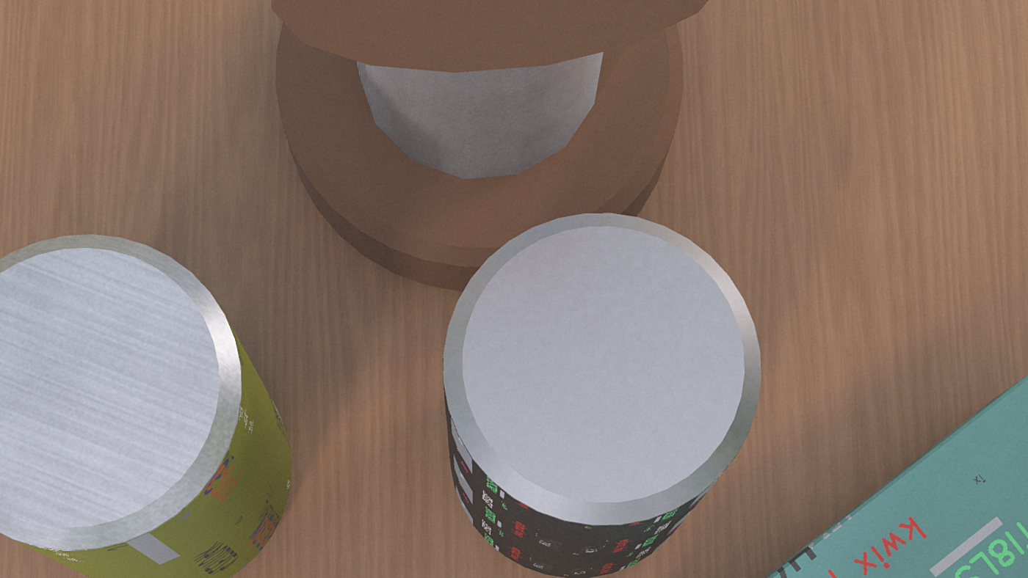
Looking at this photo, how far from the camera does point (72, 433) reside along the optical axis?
1.306ft

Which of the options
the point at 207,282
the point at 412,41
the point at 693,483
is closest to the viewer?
the point at 412,41

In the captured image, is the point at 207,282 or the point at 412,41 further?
the point at 207,282

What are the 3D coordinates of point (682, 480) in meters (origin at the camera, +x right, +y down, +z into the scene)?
(0.034, 0.039, 0.398)

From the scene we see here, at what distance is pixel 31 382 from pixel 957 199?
26.5 centimetres

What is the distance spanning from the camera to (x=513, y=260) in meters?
0.41

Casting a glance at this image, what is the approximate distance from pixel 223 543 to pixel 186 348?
7.5cm

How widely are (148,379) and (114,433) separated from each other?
0.042ft

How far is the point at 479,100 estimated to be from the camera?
446mm

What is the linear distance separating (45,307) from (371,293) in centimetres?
14.0

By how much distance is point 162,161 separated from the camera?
539mm

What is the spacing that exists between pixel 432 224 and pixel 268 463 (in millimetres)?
78

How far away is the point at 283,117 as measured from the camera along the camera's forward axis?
20.07 inches

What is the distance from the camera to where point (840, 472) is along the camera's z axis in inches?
20.57

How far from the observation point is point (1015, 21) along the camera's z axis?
21.80 inches

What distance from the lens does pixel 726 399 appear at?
40.2 cm

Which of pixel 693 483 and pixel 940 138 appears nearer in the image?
pixel 693 483

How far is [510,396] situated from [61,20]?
216mm

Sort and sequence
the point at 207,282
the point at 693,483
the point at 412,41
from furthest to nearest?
1. the point at 207,282
2. the point at 693,483
3. the point at 412,41

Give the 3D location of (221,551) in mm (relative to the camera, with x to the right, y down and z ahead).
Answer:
(-69, 63, 468)

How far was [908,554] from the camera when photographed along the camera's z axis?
47.1 cm

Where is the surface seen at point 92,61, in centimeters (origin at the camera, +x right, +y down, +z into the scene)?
(-11.7, -6.3, 54.6)

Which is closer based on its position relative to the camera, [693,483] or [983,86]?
[693,483]
